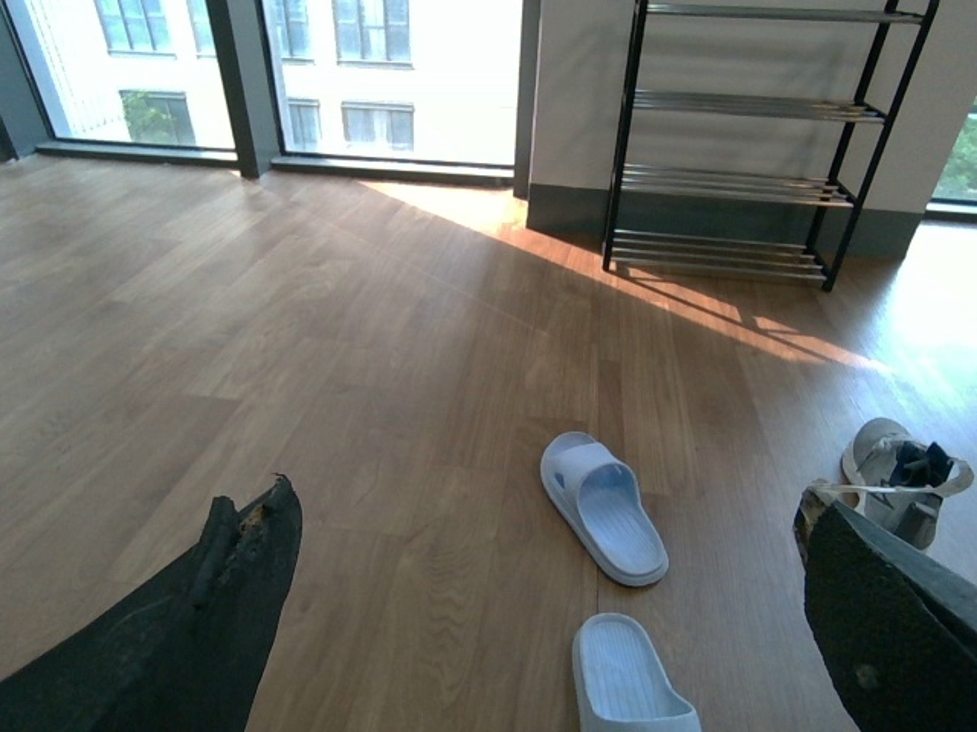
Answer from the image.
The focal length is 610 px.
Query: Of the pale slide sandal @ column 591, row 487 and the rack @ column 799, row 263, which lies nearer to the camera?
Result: The pale slide sandal is closer to the camera.
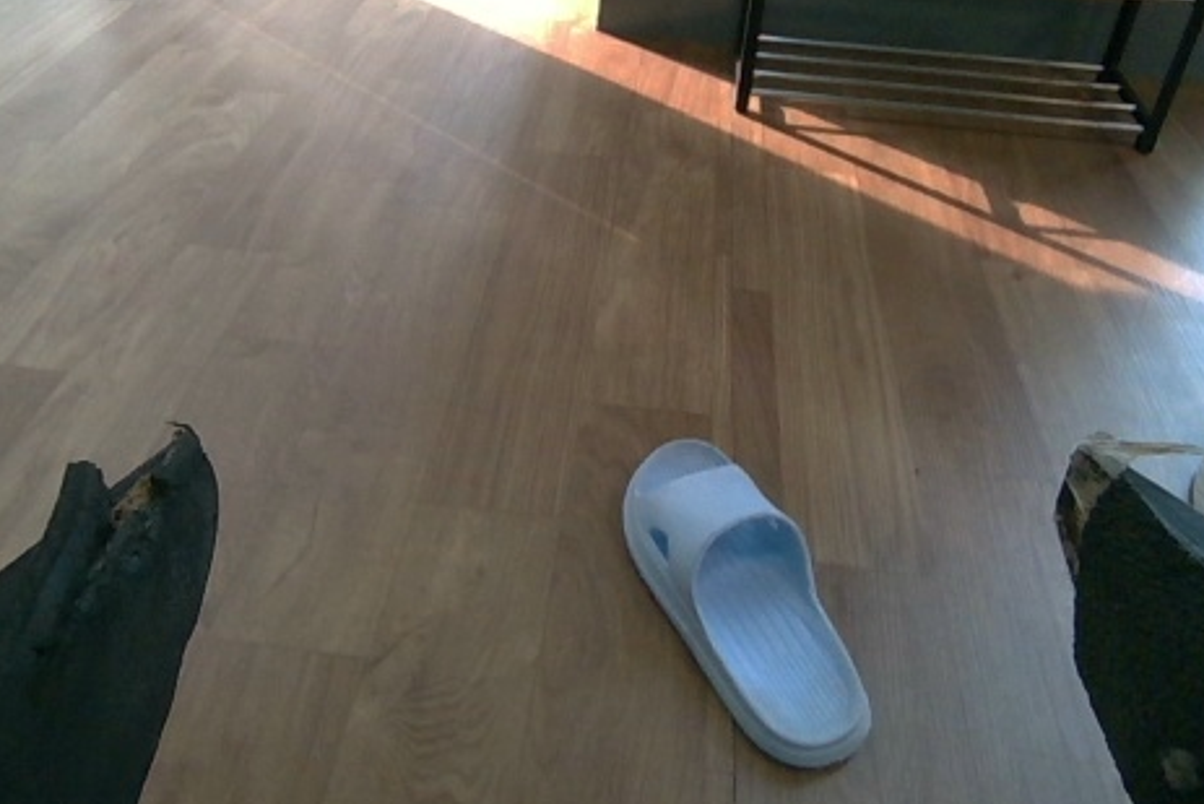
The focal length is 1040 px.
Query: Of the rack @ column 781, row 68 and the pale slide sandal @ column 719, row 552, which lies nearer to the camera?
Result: The pale slide sandal is closer to the camera.
